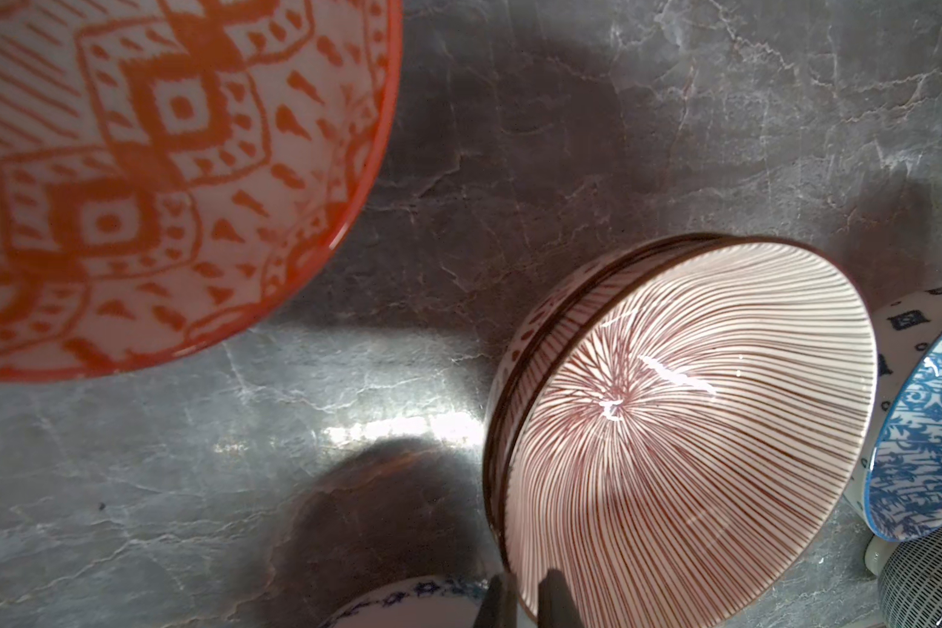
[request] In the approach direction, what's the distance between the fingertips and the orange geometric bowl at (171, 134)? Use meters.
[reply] It's 0.049 m.
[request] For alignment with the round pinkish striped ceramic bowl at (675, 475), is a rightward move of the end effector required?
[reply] yes
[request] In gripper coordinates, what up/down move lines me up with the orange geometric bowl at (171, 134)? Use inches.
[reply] The up/down move of the end effector in its own frame that lines it up with the orange geometric bowl at (171, 134) is 3.5 in up.
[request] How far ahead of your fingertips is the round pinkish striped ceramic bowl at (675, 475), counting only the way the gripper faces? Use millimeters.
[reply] 55 mm ahead.
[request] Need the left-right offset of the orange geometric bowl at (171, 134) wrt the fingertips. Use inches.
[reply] Roughly 3.4 in to the left for the orange geometric bowl at (171, 134).
